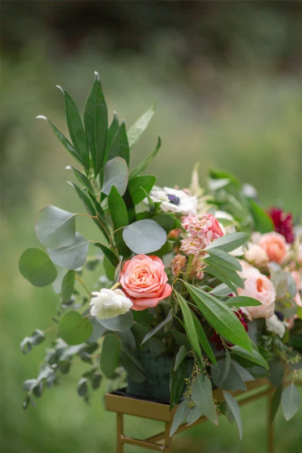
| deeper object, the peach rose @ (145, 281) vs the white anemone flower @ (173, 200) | the white anemone flower |
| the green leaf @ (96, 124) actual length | 13.7 cm |
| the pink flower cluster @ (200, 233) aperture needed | 5.8 cm |
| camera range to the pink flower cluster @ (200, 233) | 84.1 cm |
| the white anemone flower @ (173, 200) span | 6.8 cm |
